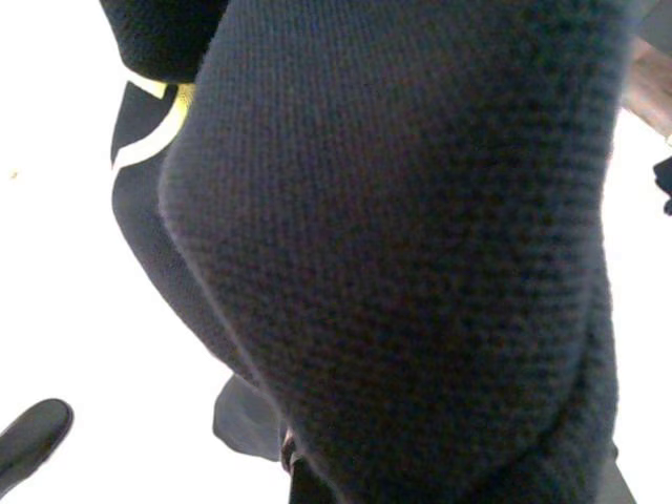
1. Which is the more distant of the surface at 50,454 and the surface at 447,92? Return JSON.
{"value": "surface at 50,454"}
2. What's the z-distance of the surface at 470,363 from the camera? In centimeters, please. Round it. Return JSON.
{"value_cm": 6}
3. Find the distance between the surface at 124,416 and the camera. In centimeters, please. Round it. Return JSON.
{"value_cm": 63}
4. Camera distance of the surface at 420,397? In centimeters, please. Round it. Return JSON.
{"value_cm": 6}
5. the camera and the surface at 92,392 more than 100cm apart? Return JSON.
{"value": false}
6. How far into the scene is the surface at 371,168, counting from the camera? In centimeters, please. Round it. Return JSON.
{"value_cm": 6}
